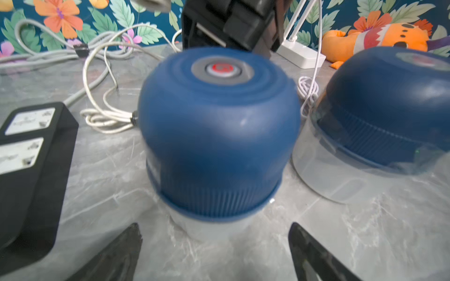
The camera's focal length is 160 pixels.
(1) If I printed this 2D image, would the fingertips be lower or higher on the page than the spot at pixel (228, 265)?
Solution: higher
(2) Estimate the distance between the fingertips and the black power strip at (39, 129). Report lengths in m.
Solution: approx. 0.202 m
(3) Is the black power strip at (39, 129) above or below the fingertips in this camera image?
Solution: above
